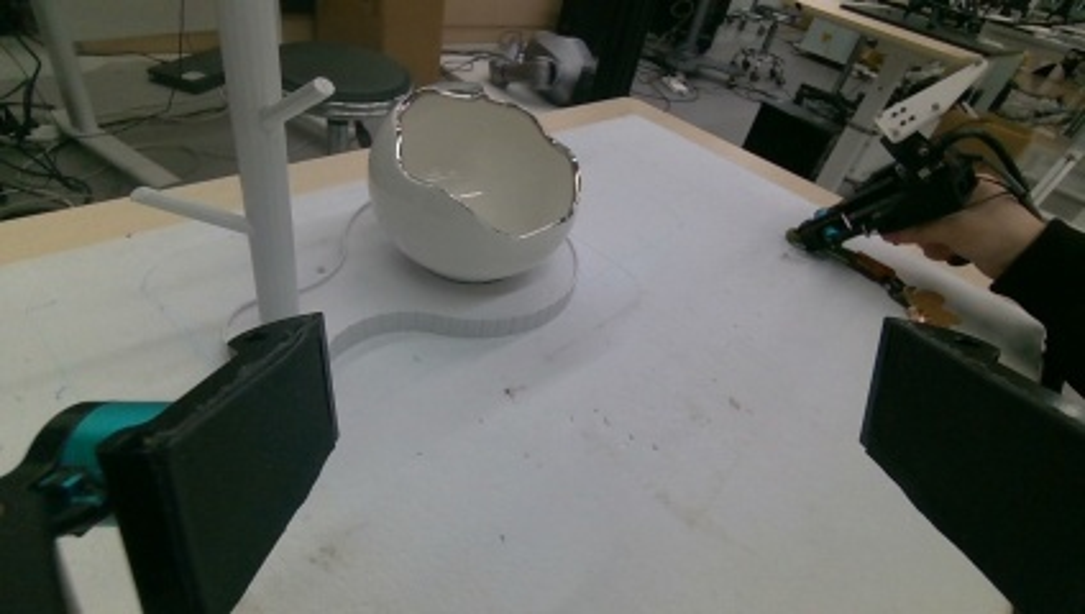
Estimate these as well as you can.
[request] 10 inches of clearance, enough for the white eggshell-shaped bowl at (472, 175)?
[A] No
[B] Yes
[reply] B
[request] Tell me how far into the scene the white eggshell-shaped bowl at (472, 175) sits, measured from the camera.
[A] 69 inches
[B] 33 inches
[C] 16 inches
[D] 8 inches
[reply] C
